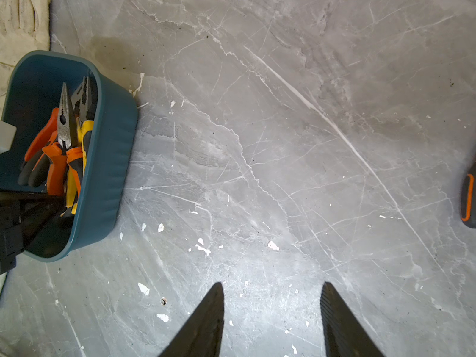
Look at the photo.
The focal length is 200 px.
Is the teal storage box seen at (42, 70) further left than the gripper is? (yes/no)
Yes.
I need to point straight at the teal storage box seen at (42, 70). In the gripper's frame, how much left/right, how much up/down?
Move the gripper 304 mm left and 90 mm up.
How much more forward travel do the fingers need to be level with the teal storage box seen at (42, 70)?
That'd be 236 mm.
